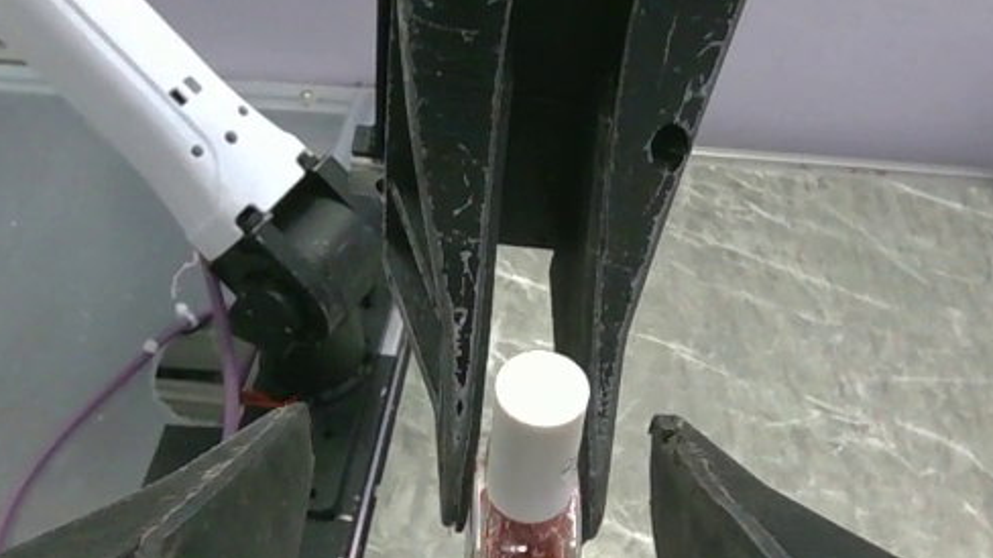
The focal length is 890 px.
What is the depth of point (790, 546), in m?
0.087
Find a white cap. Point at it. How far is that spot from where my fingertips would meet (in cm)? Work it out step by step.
Where the fingertips would meet: at (476, 433), depth ~ 14.9 cm
White cap: at (540, 381), depth ~ 14.6 cm
Forward = object depth - fingertip depth = 14.6 - 14.9 = -0.3 cm
Right of the fingertips ~ 1.1 cm
Down from the fingertips ~ -0.9 cm
Distance = sqrt(forward**2 + right**2 + down**2) = sqrt((-0.3)**2 + 1.1**2 + (-0.9)**2) = 1.5 cm
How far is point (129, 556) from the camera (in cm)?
8.4
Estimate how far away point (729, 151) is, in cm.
70.8
